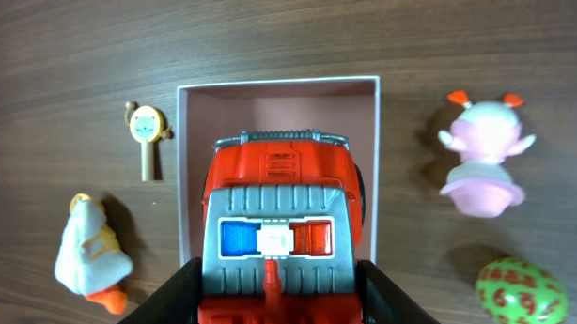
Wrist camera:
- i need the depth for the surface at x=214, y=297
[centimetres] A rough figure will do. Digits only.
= 8
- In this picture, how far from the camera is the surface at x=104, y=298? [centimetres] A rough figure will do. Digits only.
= 41
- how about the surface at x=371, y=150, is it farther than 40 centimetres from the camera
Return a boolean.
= False
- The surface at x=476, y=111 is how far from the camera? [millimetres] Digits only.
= 279
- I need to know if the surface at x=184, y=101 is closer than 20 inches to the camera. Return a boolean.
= True
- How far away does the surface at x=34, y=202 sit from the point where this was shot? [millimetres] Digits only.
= 488
